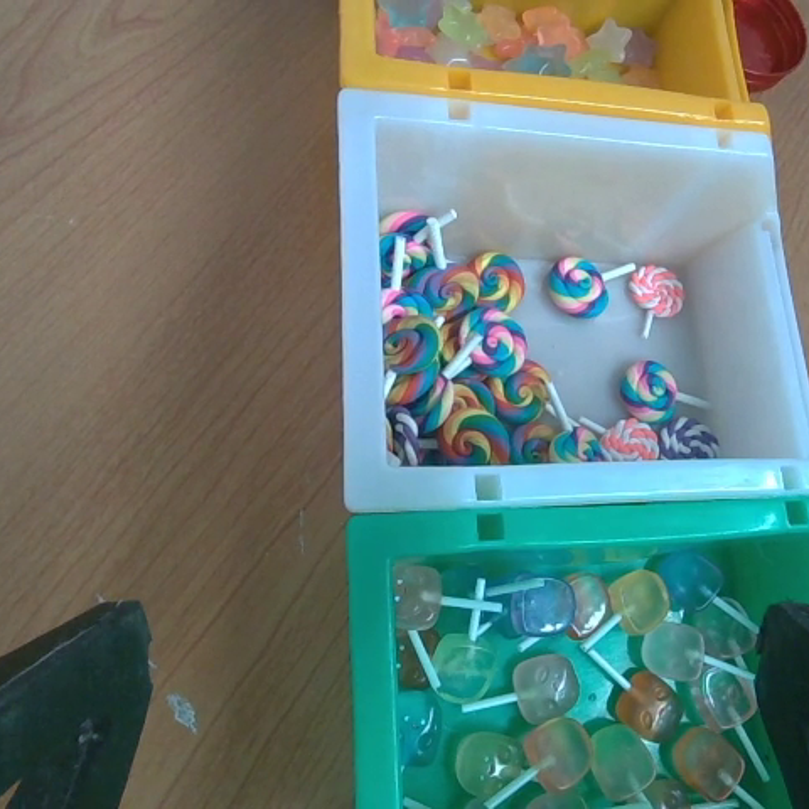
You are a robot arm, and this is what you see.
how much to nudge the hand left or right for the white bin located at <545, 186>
right: 1.2 in

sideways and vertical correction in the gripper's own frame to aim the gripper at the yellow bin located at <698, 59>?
right: 4.1 in, up: 3.5 in

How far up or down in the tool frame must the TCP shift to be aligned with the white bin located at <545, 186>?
up: 1.8 in

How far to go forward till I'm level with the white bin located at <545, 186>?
6.5 in

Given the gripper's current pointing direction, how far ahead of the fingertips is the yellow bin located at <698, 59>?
9.7 in

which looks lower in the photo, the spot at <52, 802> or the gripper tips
the spot at <52, 802>

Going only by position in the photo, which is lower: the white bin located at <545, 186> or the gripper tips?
the gripper tips

